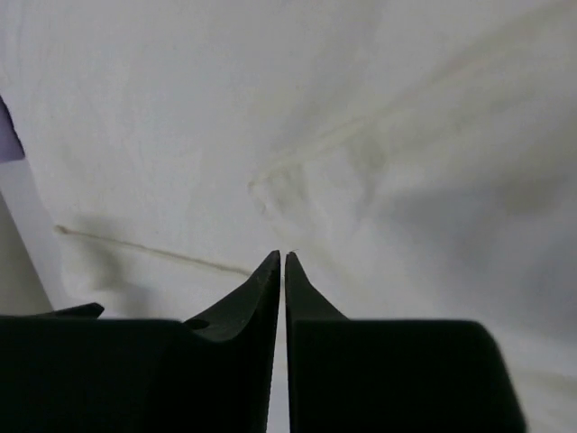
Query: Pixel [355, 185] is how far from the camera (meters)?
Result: 0.186 m
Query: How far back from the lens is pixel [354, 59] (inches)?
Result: 6.5 in
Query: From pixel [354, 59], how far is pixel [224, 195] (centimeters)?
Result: 12.9 cm
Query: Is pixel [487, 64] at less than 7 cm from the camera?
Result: no
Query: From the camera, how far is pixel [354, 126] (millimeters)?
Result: 177 mm
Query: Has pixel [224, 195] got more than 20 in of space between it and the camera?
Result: no
